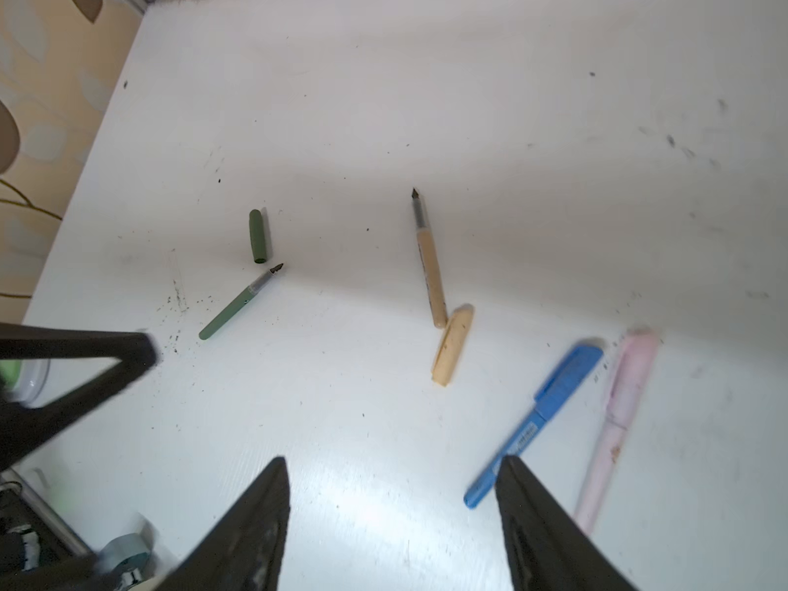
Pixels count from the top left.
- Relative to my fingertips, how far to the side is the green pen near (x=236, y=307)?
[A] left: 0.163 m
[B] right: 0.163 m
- A
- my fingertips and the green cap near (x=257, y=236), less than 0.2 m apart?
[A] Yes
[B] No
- B
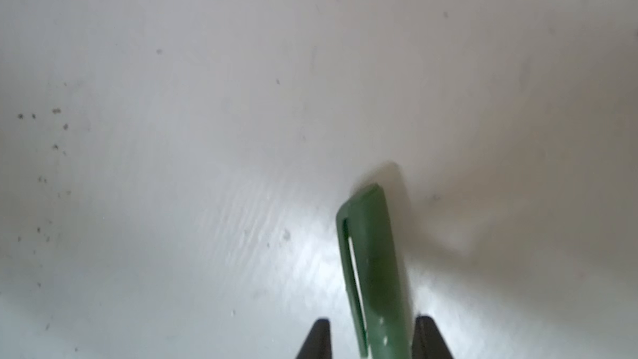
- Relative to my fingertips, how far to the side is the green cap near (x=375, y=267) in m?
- Right: 0.002 m.
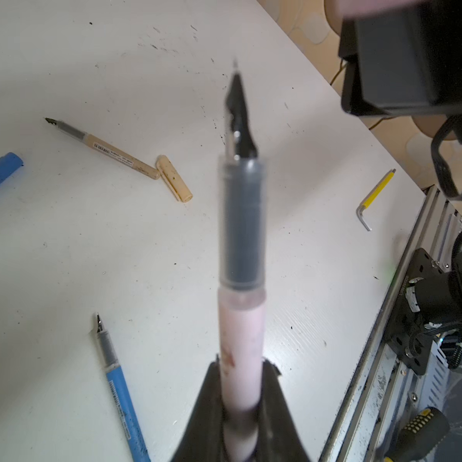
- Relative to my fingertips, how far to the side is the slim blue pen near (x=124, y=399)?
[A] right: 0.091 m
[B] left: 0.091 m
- B
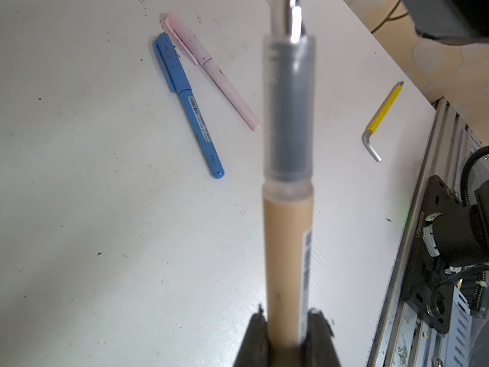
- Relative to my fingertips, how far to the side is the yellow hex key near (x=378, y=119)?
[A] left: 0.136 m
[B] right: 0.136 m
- B
